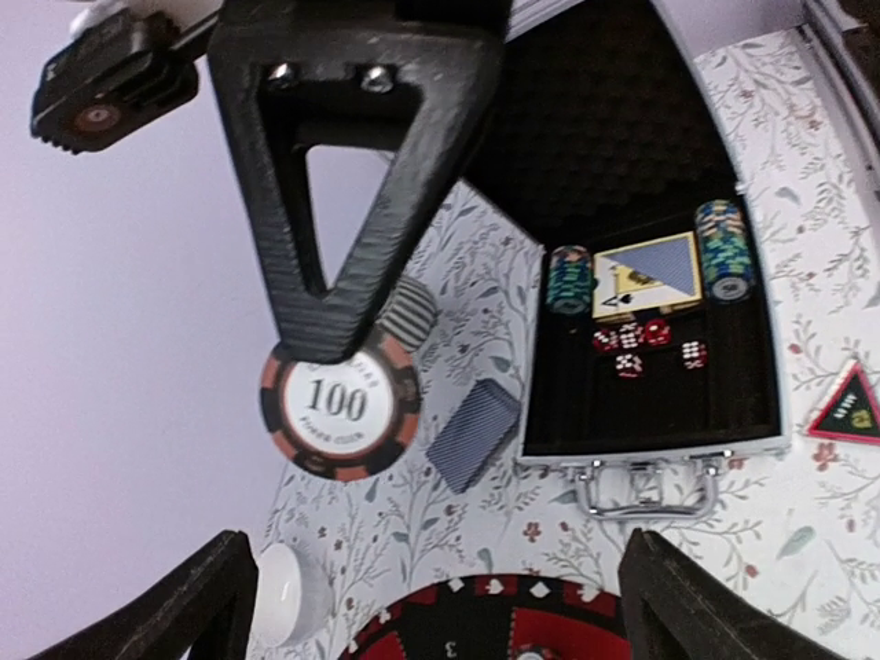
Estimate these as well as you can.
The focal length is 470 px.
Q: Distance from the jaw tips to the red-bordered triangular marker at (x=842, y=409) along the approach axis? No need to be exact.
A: 11 cm.
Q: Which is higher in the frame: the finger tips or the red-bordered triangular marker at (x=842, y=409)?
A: The red-bordered triangular marker at (x=842, y=409).
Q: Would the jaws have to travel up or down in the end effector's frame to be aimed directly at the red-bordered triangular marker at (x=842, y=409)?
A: Down.
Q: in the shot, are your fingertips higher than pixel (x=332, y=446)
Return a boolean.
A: False.
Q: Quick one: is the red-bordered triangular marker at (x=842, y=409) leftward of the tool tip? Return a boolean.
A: False
